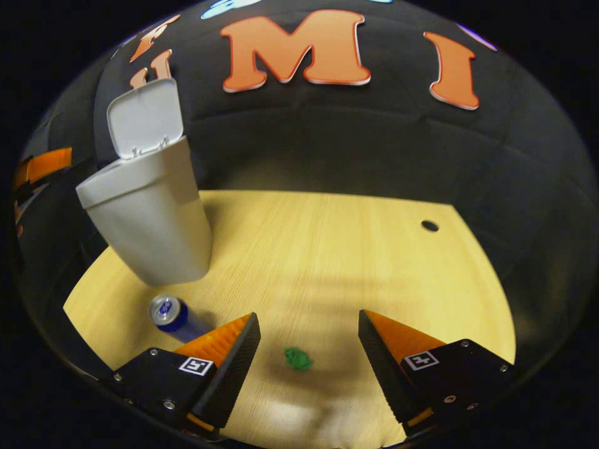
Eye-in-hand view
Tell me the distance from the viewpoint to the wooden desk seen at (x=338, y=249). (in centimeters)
42 centimeters

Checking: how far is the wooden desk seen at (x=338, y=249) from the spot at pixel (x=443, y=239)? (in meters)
0.31 meters

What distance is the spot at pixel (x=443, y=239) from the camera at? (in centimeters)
45 centimeters

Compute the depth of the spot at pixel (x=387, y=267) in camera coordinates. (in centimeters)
37 centimeters

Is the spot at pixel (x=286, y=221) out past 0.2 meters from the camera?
yes

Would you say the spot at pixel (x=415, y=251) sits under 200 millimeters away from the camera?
no

